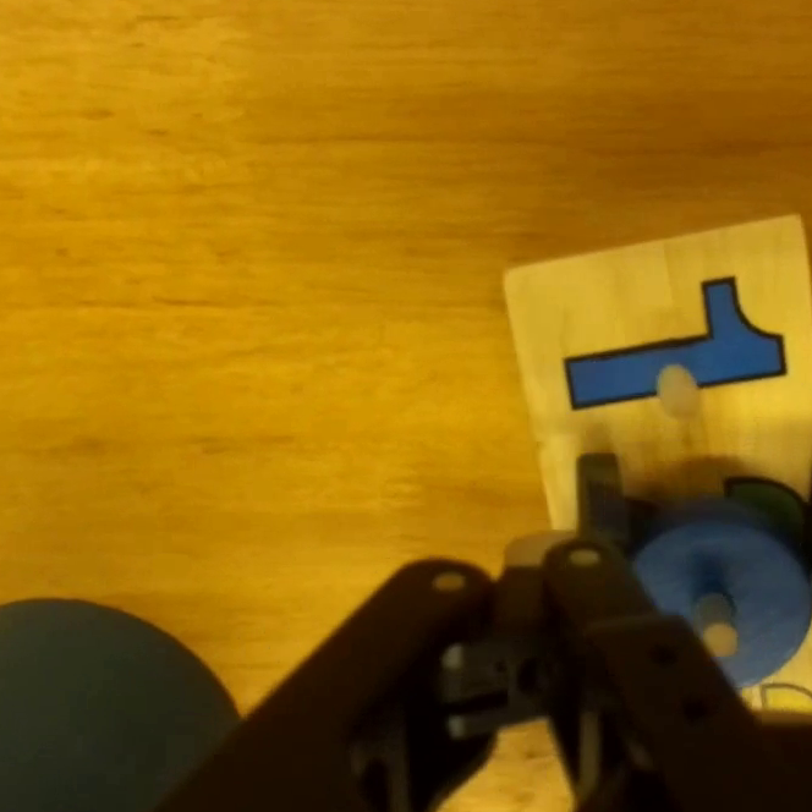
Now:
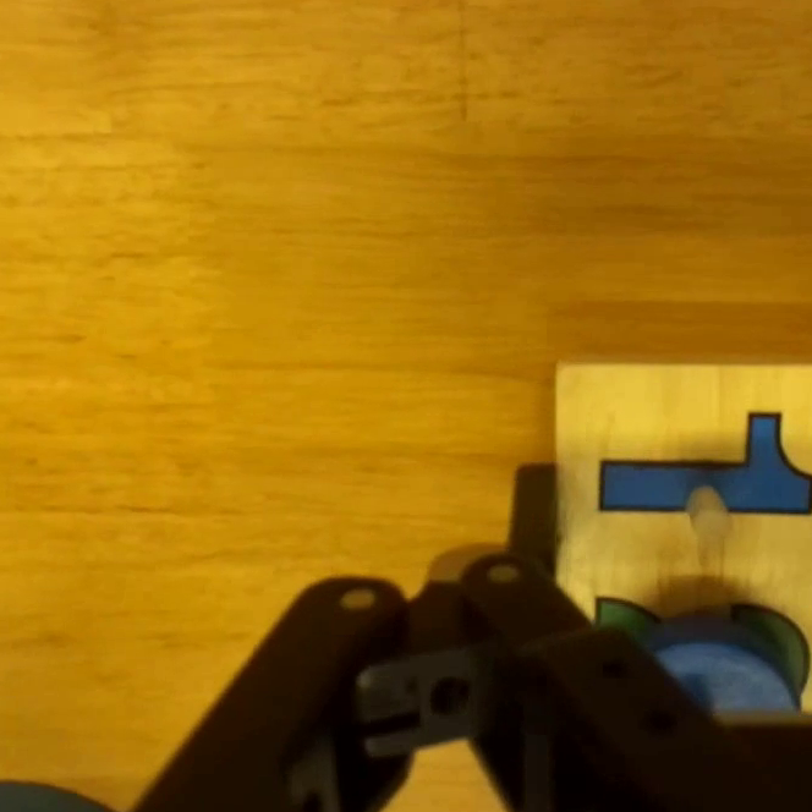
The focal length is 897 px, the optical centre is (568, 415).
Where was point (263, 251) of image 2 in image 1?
[297, 9]
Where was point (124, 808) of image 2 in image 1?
[168, 626]
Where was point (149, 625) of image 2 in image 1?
[189, 428]
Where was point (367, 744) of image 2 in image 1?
on the gripper
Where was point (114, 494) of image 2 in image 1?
[149, 286]
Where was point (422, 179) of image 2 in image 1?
out of view
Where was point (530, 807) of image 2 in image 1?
on the gripper
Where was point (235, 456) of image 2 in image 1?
[273, 241]
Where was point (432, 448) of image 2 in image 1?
[478, 227]
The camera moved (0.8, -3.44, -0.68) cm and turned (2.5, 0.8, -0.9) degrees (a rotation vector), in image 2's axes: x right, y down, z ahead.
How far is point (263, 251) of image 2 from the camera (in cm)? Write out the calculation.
Match in image 1: (297, 9)
Lens distortion: small
Without the rotation = (297, 9) rotated by (-2.5, -0.8, 0.9) degrees = (294, 49)
Parallax in y = 49 − 251 = -202 px
Pixels from centre = 49 − 415 = -366 px
Depth = (focal length × move down − pixels from centre × move ahead) / parallax = (897 × (-3.44) − (-366) × (-0.68)) / (-202) = (-3085.68 − 248.88) / (-202) = -3334.56 / (-202) = 16.5 cm
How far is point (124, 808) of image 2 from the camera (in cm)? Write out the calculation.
Match in image 1: (168, 626)
Lens distortion: small
Without the rotation = (168, 626) rotated by (-2.5, -0.8, 0.9) degrees = (145, 663)
Parallax in y = 663 − 808 = -145 px
Pixels from centre = 663 − 415 = 248 px
Depth = (focal length × move down − pixels from centre × move ahead) / parallax = (897 × (-3.44) − 248 × (-0.68)) / (-145) = (-3085.68 − (-168.64)) / (-145) = -2917.04 / (-145) = 20.1 cm
